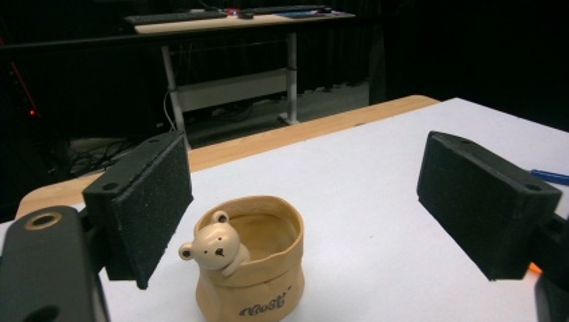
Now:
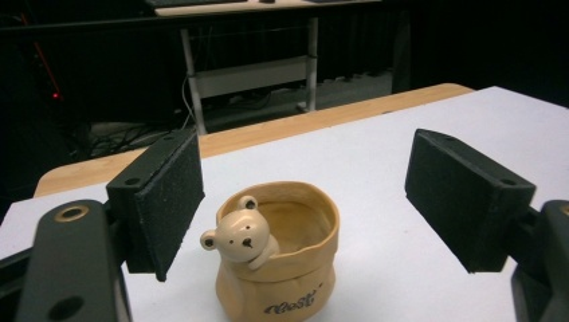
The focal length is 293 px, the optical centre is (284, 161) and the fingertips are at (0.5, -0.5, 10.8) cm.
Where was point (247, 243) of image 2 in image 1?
[219, 252]
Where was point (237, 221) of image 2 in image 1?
[211, 233]
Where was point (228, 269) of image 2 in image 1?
[205, 277]
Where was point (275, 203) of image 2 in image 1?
[249, 215]
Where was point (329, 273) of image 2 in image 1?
[297, 276]
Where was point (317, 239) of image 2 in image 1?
[287, 246]
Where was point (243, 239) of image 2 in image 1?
[216, 249]
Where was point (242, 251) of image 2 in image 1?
[215, 260]
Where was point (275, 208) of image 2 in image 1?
[249, 220]
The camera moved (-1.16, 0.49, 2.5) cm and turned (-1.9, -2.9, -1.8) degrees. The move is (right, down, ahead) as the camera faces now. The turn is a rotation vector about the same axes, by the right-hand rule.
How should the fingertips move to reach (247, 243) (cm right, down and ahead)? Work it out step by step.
Same point in image 1: (219, 252)
Lens distortion: small
With the camera's turn undone = (219, 252) rotated by (1.9, 2.9, 1.8) degrees = (232, 239)
Disparity in x = 232 - 247 = -15 px
Pixels from centre = 232 - 284 = -52 px
Depth = (focal length × move right - pixels from centre × move ahead) / disparity = (293 × (-1.16) - (-52) × 2.5) / (-15) = (-339.88 - (-130)) / (-15) = -209.88 / (-15) = 14.0 cm
Right of the camera = (x - centre x) × depth / focal length = (247 - 284) × 14.0 / 293 = -1.8 cm
Down from the camera = (y - centre y) × depth / focal length = (243 - 161) × 14.0 / 293 = 3.9 cm
From the fingertips = (right, down, depth) - fingertips = (-1.8, 3.9, 14.0) - (0.5, -0.5, 10.8) = (-2.3, 4.4, 3.2) cm
Between the fingers? no
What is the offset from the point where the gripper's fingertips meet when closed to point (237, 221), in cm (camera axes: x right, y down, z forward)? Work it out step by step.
Same point in image 1: (211, 233)
Lens distortion: small, but there's too little parallax to triangulate reliably
Depth ≈ 14.7 cm
Right of the camera = (x - centre x) × depth / focal length = (237 - 284) × 14.7 / 293 = -2.4 cm
Down from the camera = (y - centre y) × depth / focal length = (221 - 161) × 14.7 / 293 = 3.0 cm
From the fingertips = (right, down, depth) - fingertips = (-2.4, 3.0, 14.7) - (0.5, -0.5, 10.8) = (-2.9, 3.5, 3.9) cm
Between the fingers? no
